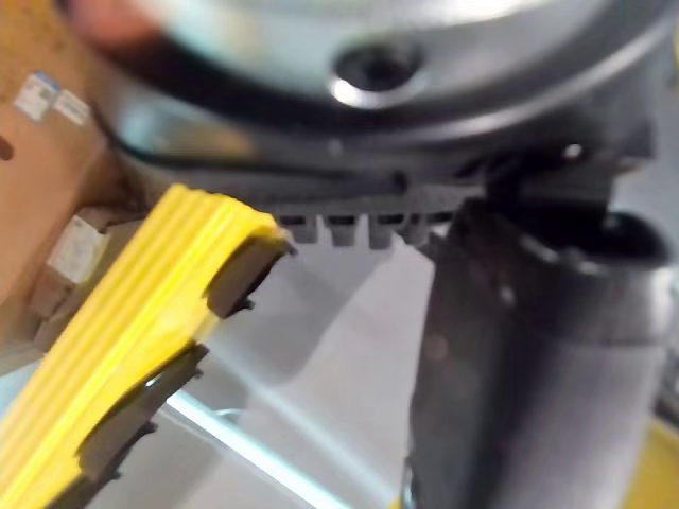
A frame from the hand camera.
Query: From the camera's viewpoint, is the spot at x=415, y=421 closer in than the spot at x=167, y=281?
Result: yes
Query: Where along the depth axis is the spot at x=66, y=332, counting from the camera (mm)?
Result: 304 millimetres
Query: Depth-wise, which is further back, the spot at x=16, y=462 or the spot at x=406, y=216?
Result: the spot at x=16, y=462
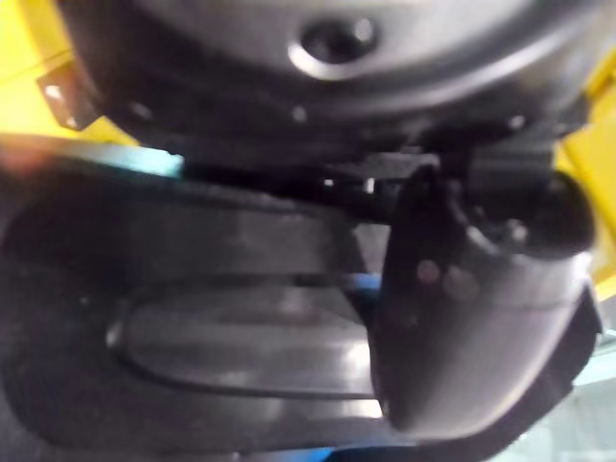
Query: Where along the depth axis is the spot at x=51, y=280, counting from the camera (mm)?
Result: 71 millimetres
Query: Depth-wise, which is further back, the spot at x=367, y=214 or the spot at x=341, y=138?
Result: the spot at x=367, y=214
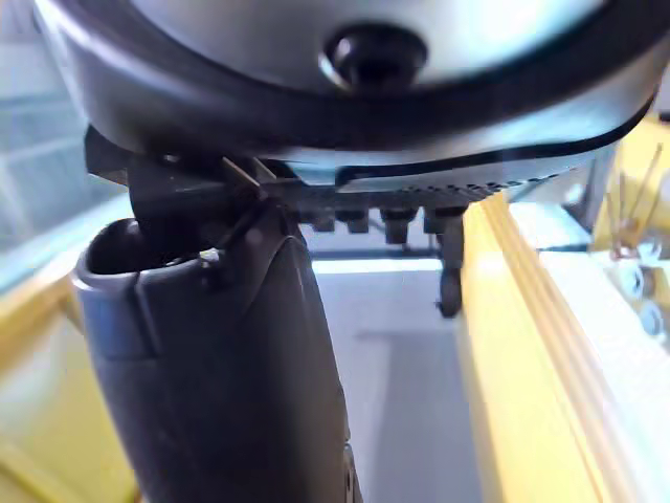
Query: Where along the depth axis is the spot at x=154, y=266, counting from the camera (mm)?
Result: 64 millimetres
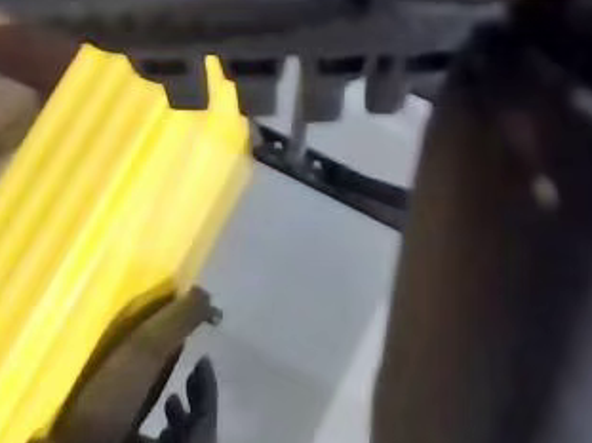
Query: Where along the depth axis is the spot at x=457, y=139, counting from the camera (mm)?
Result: 54 millimetres
